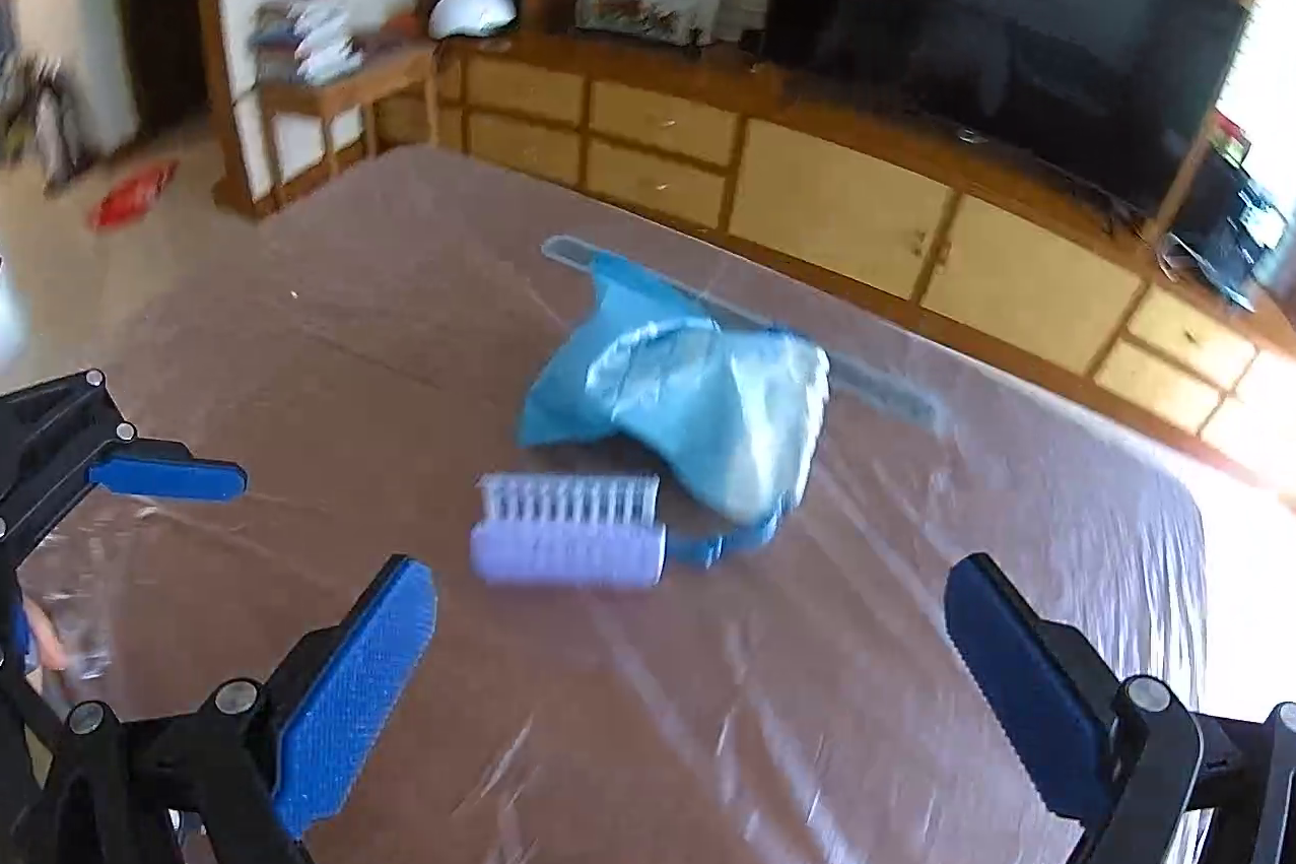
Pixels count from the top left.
Input: need width of the purple brush
Answer in metres. A rough figure will do.
Output: Approximately 0.04 metres
Input: What is the depth value of the long wooden cabinet in metres? A rough figure will do.
Output: Approximately 1.55 metres
Input: Estimate the distance between the camera and the bag. Answer in metres. A rough figure will do.
Output: Approximately 0.25 metres
Input: How far does the camera sit from the purple brush in metres? A rough figure will do.
Output: Approximately 0.21 metres
Input: How long is the purple brush in metres? A rough figure will do.
Output: Approximately 0.07 metres
